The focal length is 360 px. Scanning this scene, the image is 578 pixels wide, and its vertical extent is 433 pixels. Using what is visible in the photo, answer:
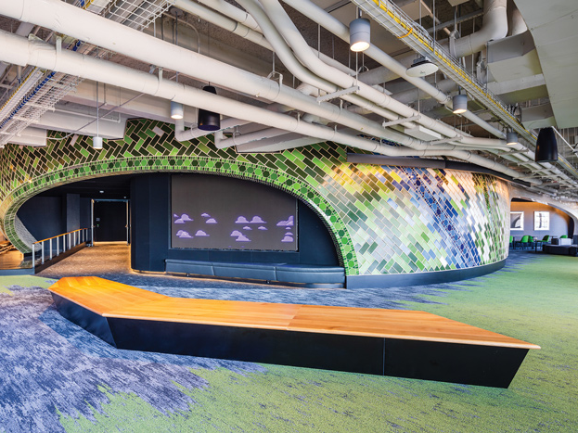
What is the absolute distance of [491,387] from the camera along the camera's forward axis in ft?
10.5

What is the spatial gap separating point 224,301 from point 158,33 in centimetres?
319

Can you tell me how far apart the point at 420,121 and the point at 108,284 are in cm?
502

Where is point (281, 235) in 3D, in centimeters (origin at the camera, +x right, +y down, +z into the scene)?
(-20, 45, 847)

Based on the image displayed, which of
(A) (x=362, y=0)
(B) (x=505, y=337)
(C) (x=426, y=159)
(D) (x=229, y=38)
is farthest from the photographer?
(C) (x=426, y=159)

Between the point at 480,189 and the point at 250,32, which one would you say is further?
the point at 480,189

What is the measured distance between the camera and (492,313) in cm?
583

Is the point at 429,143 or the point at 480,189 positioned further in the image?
the point at 480,189

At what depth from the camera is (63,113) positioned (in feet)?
22.1

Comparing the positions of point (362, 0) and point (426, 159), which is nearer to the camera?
point (362, 0)

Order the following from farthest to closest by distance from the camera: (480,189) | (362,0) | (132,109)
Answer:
(480,189)
(132,109)
(362,0)

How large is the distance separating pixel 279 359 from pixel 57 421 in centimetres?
185

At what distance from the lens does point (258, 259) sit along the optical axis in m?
8.56

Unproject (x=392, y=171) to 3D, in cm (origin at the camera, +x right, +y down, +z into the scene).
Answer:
(230, -100, 842)

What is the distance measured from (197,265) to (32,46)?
6.43 meters

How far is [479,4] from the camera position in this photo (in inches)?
154

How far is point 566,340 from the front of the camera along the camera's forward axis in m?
4.63

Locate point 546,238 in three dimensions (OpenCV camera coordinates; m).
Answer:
(14.07, 1.22, 21.39)

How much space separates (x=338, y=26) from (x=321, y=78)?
2.69ft

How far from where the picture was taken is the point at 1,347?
375cm

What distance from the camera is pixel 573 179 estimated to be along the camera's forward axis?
13691 millimetres

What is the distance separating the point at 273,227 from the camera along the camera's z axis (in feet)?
28.0

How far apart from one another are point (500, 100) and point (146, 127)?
681 cm
